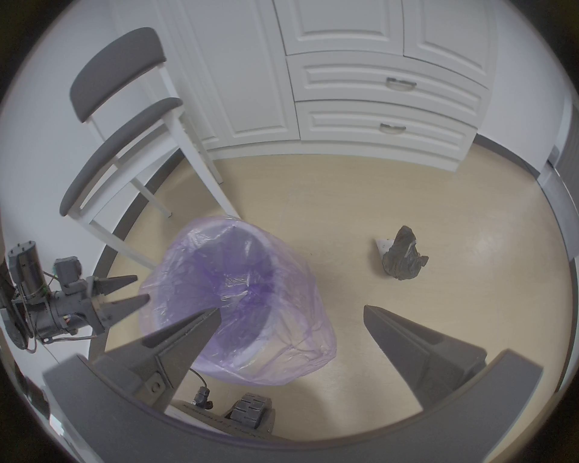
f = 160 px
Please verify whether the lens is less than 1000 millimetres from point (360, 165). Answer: yes
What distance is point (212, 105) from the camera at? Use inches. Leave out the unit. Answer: 22.5
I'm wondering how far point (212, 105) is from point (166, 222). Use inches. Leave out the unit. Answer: 24.4
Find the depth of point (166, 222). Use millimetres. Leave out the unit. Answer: 673
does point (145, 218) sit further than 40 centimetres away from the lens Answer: yes
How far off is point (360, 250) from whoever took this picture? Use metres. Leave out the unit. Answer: 0.436
